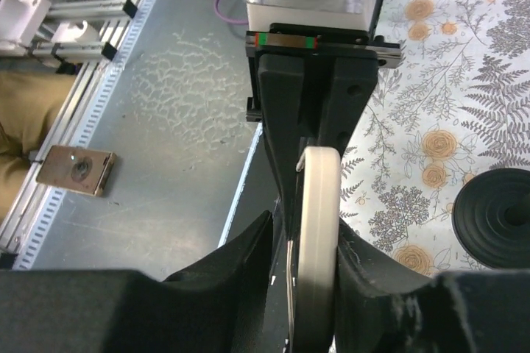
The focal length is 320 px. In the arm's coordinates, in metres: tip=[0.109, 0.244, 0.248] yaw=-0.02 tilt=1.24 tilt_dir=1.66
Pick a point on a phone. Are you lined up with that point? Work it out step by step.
Phone: at (316, 220)
Where the gripper would land if lowered vertically: (364, 264)
Error right in the picture ~ 0.020 m, ignoring height (the point only appears left of the landing spot because of the viewpoint)
Error up in the picture ~ -0.012 m, ignoring height (the point only appears above the landing spot because of the viewpoint)
Picture right, in the arm's axes = (cos(yaw), sin(yaw)) = (cos(-0.02), sin(-0.02)) = (1.000, -0.020)
Picture up, in the arm's axes = (-sin(yaw), cos(yaw)) = (0.020, 1.000)
Move = error right * picture right + error up * picture up = 0.020 * (1.000, -0.020) + (-0.012) * (0.020, 1.000) = (0.020, -0.012) m
Goal = tip + move = (0.109, 0.244) + (0.020, -0.012) = (0.129, 0.232) m
Distance to move = sqrt(0.020**2 + (-0.012)**2) = 0.023 m
Lined up (within 0.02 m)? 0.023 >= 0.02, so no
